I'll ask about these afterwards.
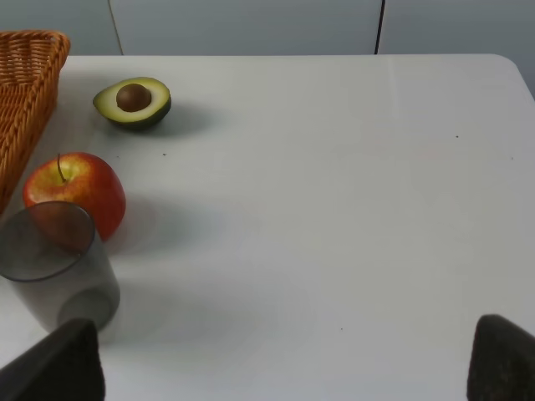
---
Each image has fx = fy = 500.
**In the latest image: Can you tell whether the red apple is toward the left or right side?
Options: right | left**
left

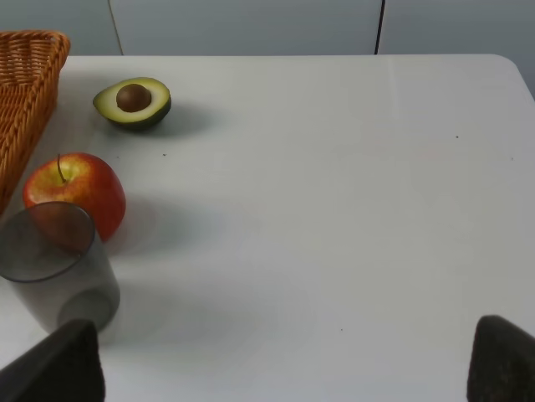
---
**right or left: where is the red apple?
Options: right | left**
left

